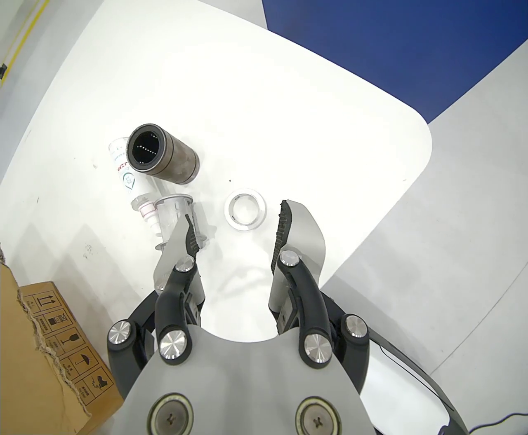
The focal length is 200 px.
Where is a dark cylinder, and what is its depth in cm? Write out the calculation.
Location: (163, 153)
Endpoints: (149, 175), (175, 137)
Size in pixels = √((175 - 149)² + (175 - 137)²) = 46 px
True size ≈ 4.8 cm
Depth = focal length · true size / size in pixels = 200 · 4.8 / 46 = 20.9 cm
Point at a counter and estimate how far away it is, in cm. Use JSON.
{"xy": [288, 103], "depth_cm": 23.1}
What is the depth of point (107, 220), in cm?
29.4
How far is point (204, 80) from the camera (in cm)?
26.3
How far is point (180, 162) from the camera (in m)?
0.219
